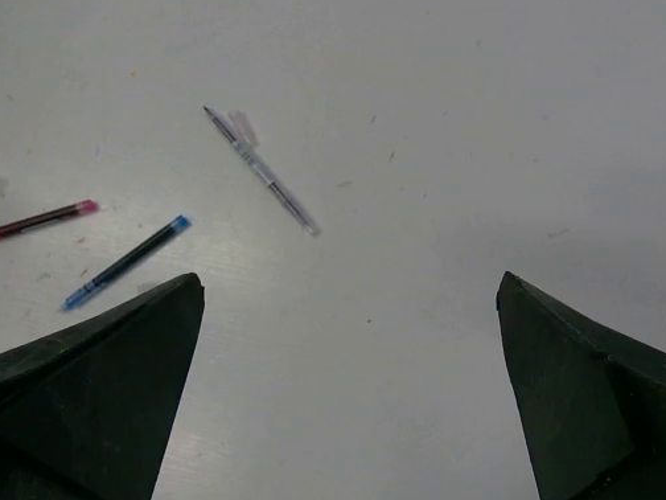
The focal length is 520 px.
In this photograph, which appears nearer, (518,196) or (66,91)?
(518,196)

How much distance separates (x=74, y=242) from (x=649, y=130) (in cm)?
49.3

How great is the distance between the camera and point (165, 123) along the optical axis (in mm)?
448

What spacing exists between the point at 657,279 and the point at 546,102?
17.4 centimetres

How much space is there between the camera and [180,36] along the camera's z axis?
18.19 inches

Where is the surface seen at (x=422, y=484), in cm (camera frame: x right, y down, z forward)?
(6.6, 17.3, 38.8)

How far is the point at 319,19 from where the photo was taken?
1.503 ft

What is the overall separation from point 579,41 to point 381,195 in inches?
9.09

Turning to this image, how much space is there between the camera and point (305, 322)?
0.413 m

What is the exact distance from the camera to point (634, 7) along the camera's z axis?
1.467 ft

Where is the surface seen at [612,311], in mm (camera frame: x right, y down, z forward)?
(222, 49, 402)

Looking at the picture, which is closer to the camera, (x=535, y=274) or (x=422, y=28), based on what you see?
(x=535, y=274)

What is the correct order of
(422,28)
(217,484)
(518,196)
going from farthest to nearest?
(422,28)
(518,196)
(217,484)

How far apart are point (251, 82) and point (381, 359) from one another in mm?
258

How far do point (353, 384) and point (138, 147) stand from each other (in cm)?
26.5

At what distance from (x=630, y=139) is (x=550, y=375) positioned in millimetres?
401

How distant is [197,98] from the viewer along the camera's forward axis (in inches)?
17.73

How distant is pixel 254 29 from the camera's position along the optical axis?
45.9 centimetres

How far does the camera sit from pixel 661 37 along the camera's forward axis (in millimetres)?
441

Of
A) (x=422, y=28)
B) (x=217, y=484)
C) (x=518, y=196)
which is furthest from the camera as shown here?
(x=422, y=28)

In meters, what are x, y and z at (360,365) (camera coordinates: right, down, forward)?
(0.021, 0.089, 0.405)

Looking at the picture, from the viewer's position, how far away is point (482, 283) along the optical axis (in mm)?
410

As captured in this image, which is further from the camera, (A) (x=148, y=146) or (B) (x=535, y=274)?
(A) (x=148, y=146)
